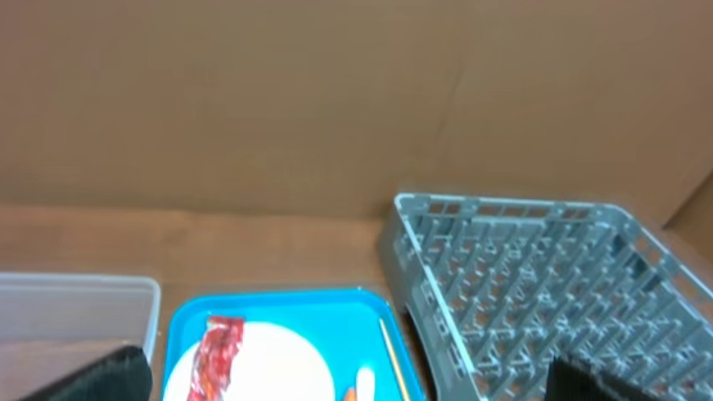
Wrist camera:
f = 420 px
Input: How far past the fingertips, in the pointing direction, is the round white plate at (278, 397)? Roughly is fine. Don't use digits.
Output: Twenty-seven centimetres.
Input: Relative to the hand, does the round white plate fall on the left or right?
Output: Left.
